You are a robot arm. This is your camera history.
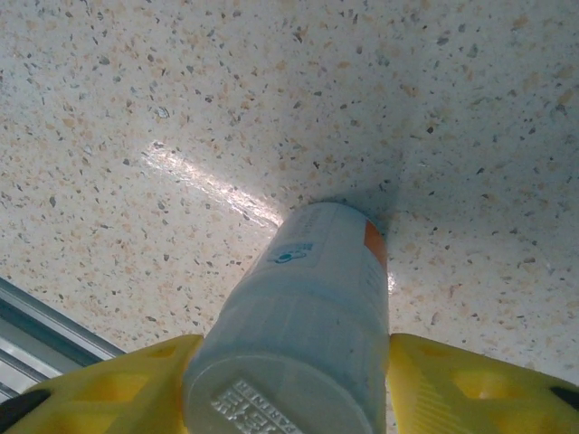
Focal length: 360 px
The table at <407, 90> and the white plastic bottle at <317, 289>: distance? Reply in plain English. distance from the table at <407, 90> to the white plastic bottle at <317, 289> is roughly 7.7 centimeters
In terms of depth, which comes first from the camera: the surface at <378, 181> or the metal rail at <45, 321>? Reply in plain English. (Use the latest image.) Looking at the surface at <378, 181> and the metal rail at <45, 321>, the camera sits closer to the surface at <378, 181>.
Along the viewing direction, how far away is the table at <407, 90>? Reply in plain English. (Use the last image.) The camera sees the table at <407, 90> at a depth of 11.6 centimeters.
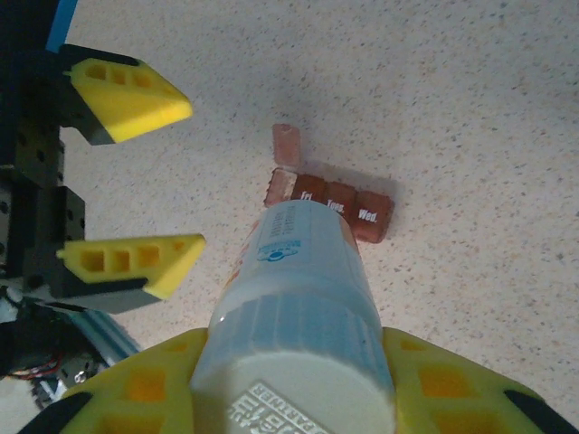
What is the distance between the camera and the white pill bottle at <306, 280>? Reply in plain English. The distance from the camera to the white pill bottle at <306, 280> is 7.9 centimeters.
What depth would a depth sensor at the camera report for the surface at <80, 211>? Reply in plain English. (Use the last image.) Seen from the camera, the surface at <80, 211> lies at a depth of 21.3 centimeters.
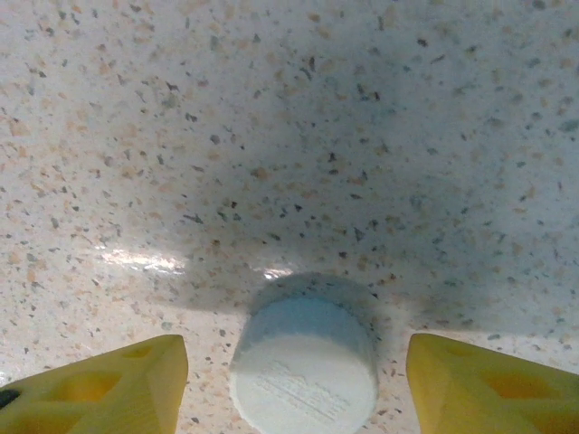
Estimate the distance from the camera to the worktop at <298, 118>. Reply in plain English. The camera depth at the worktop at <298, 118> is 8.5 centimeters.
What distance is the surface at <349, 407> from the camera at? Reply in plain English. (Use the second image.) The distance from the camera to the surface at <349, 407> comes out to 6.2 centimeters.
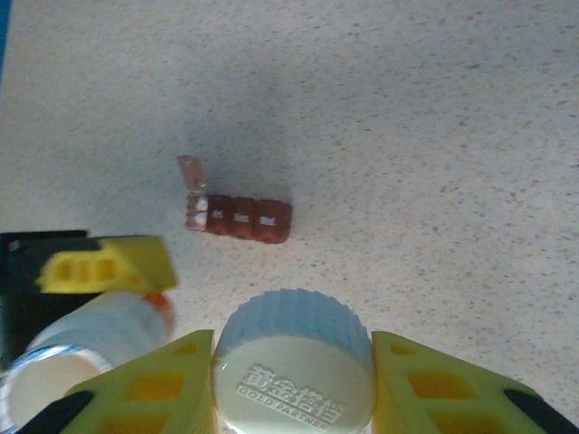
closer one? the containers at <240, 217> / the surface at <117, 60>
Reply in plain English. Of the containers at <240, 217> and the surface at <117, 60>, the shallower in depth is the containers at <240, 217>.
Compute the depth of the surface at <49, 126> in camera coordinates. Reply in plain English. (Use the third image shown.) Measured from the camera, the surface at <49, 126> is 9.2 centimeters away.
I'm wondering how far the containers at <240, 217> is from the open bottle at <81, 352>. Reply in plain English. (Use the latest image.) Taking depth into account, the open bottle at <81, 352> and the containers at <240, 217> are 23.2 centimeters apart.
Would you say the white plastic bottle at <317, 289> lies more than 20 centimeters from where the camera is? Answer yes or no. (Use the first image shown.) No
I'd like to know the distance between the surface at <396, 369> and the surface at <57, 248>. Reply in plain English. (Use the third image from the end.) The direct distance between the surface at <396, 369> and the surface at <57, 248> works out to 15.5 centimeters.
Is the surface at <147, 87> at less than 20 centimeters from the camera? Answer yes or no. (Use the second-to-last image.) Yes
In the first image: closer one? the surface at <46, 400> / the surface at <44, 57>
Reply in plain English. Comparing how far the surface at <46, 400> and the surface at <44, 57> are from the camera, the nearer is the surface at <46, 400>.
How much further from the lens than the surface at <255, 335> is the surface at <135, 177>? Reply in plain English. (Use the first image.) Taking the surface at <255, 335> as the reference, the surface at <135, 177> is farther away by 8.6 centimeters.
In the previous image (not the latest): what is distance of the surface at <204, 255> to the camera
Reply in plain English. Seen from the camera, the surface at <204, 255> lies at a depth of 10.0 centimeters.
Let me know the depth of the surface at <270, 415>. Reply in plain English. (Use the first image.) Seen from the camera, the surface at <270, 415> lies at a depth of 6.5 centimeters.
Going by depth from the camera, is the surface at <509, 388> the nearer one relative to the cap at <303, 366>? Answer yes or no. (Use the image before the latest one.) Yes
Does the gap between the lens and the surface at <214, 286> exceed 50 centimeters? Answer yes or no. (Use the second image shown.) No
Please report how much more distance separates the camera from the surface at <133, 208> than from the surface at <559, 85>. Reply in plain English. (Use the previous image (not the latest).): The offset in depth of the surface at <133, 208> relative to the surface at <559, 85> is 2.1 centimeters.
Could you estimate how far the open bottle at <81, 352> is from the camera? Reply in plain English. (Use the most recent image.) The range from the camera to the open bottle at <81, 352> is 11.1 centimeters.
